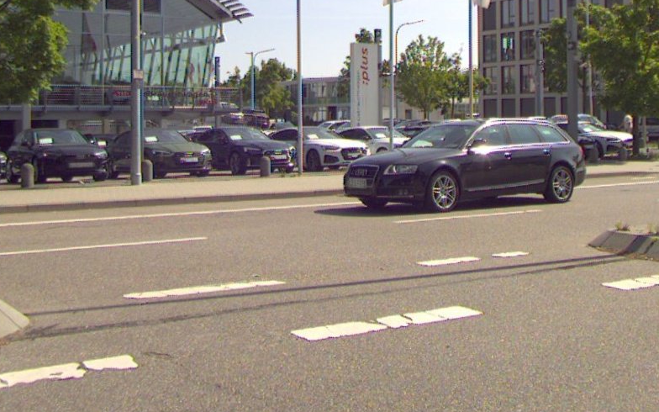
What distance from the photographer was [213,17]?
40.0 m

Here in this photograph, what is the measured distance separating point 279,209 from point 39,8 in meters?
7.25

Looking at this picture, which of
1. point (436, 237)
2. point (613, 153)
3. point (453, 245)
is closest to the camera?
point (453, 245)

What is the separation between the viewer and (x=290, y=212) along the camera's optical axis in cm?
1248

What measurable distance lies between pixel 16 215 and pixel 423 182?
6.39 m

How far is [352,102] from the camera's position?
3102 cm

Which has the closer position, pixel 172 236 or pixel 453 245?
pixel 453 245

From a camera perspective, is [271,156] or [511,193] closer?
[511,193]

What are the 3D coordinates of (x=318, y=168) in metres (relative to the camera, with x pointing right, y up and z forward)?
(-0.30, 0.91, 20.67)

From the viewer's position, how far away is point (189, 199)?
1513 centimetres

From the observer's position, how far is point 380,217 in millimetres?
11420

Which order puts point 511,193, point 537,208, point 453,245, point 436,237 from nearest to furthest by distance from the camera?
point 453,245 → point 436,237 → point 537,208 → point 511,193

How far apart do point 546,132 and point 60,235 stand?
9.26 m

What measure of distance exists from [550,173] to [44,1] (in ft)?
34.3

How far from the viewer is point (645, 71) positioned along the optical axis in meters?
28.2

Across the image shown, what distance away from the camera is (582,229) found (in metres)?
10.2

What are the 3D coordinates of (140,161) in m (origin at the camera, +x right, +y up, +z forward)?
(-4.22, 0.94, 18.21)

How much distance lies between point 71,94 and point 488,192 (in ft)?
103

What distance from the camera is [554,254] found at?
27.1 ft

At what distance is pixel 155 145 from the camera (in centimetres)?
2154

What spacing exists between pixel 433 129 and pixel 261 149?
8.40 m

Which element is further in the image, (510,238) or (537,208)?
(537,208)

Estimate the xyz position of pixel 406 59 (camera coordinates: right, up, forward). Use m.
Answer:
(4.97, 9.27, 54.18)
